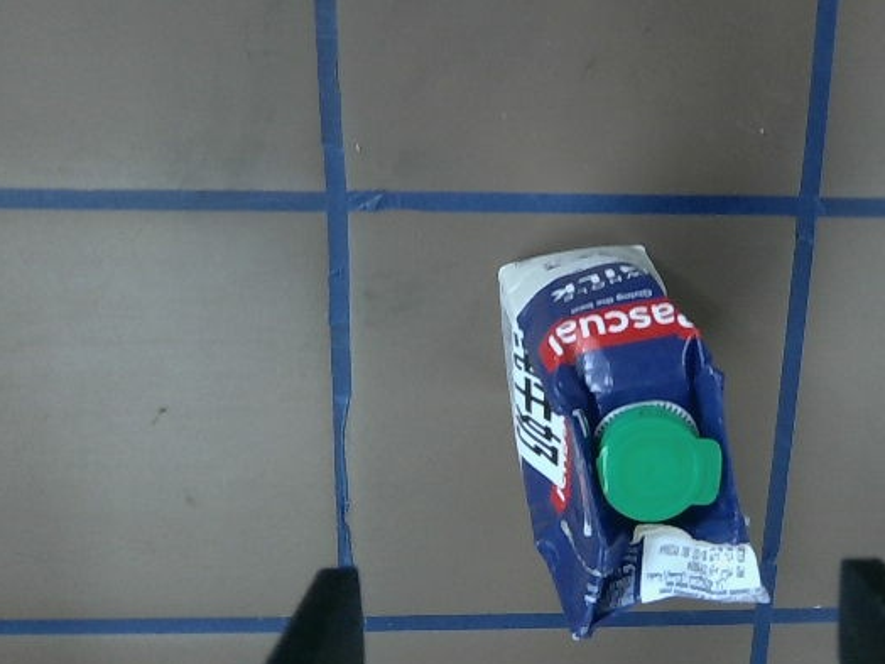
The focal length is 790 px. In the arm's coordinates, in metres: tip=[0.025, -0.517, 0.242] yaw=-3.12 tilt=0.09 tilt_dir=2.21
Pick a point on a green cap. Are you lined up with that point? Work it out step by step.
Green cap: at (659, 468)
Spot straight below the gripper: (568, 461)
Error right in the image ~ 0.025 m
Error up in the image ~ -0.002 m
Image right, in the arm's axes = (cos(yaw), sin(yaw)) = (cos(-3.12), sin(-3.12)) = (-1.000, -0.022)
Image up, in the arm's axes = (-sin(yaw), cos(yaw)) = (0.022, -1.000)
Move = error right * image right + error up * image up = 0.025 * (-1.000, -0.022) + (-0.002) * (0.022, -1.000) = (-0.025, 0.001) m
New position = tip + move = (0.025, -0.517) + (-0.025, 0.001) = (0.000, -0.516) m
Distance to move = sqrt((-0.025)**2 + 0.001**2) = 0.025 m
Lined up (within 0.02 m)? 0.025 >= 0.02, so no
